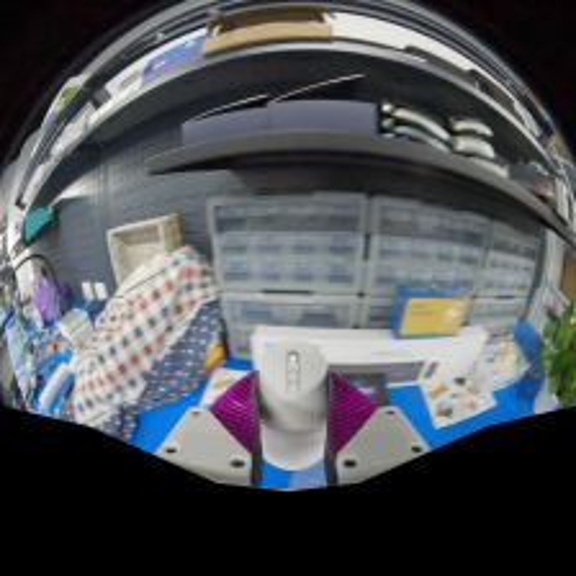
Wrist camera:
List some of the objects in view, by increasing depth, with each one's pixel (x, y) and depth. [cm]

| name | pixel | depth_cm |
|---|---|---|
| gray storage box | [286, 114] | 22.9 |
| gray storage box | [255, 119] | 24.6 |
| blue and yellow box | [415, 309] | 34.4 |
| clear plastic drawer cabinet | [410, 240] | 35.6 |
| checkered cloth | [145, 320] | 37.0 |
| long white box | [433, 358] | 38.7 |
| checkered cloth | [181, 369] | 40.2 |
| clear plastic drawer cabinet | [261, 243] | 40.3 |
| clear plastic drawer cabinet | [243, 312] | 46.7 |
| sticker sheet | [222, 379] | 47.6 |

